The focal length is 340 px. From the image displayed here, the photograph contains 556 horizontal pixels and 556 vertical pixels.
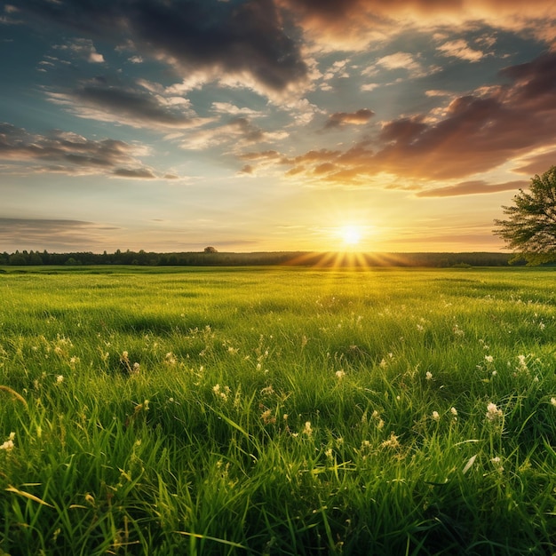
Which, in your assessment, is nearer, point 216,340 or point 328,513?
point 328,513

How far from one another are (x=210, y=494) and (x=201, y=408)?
126 cm

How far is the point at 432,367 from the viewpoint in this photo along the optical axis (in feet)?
14.4

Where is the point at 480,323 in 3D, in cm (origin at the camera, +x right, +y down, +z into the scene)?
(428, 96, 718)

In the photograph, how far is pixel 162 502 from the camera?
1.86 m

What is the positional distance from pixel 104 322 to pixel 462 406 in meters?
7.71

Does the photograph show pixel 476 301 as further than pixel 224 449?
Yes

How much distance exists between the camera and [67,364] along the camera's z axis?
4.50 meters

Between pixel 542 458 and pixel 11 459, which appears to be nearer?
pixel 11 459

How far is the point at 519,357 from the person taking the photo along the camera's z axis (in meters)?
3.77

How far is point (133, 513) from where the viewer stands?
198 centimetres

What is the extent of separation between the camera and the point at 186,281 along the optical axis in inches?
1176

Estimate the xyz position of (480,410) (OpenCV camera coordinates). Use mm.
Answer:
(1845, 1213, 3107)

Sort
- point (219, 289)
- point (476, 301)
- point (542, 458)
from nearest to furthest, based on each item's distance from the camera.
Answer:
point (542, 458) < point (476, 301) < point (219, 289)

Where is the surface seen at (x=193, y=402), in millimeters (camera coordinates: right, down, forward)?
(-822, 1210, 3299)

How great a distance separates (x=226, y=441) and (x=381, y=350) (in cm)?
338

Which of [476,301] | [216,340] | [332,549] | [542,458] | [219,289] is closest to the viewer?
[332,549]

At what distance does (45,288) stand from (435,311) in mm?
21315

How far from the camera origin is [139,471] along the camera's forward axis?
2.20 meters

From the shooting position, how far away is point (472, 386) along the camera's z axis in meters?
3.69

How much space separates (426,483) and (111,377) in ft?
12.7

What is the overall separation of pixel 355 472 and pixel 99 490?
1.63 meters

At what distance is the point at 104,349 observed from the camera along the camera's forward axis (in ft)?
18.7
